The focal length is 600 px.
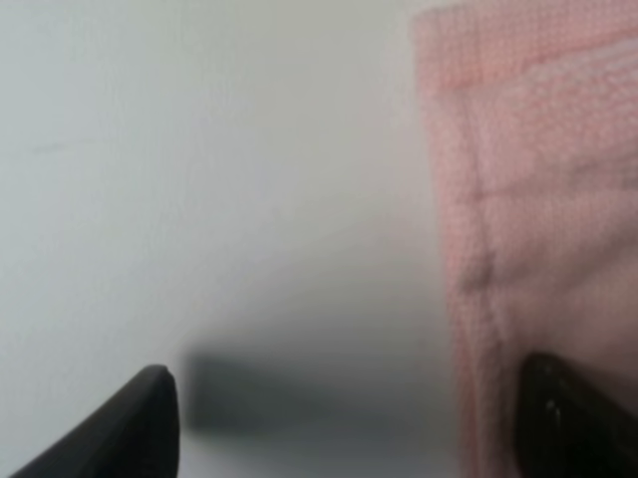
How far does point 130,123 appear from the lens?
0.349ft

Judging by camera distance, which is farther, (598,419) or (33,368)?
(33,368)

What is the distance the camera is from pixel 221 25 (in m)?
0.102

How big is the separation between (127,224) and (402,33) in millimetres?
59

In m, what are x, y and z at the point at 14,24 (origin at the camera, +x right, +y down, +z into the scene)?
(-0.051, -0.036, 0.103)

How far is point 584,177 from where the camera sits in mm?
98

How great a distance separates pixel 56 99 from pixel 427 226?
0.223 ft

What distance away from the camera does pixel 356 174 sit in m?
0.107

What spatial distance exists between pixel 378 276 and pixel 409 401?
0.026 meters

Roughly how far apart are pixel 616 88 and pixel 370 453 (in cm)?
7.9

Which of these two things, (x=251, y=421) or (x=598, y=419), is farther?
(x=251, y=421)

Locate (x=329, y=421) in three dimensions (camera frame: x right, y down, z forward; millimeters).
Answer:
(2, 36, 118)

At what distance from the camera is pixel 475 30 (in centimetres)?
9.8

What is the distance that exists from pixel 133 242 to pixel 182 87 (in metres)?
0.030

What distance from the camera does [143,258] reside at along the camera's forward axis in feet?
0.368

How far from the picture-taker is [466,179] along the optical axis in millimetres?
101

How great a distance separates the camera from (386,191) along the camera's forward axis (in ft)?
0.350

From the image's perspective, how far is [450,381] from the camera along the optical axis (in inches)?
4.52

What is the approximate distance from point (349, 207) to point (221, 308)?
0.031 m

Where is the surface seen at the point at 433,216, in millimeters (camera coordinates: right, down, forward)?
(20, -4, 106)
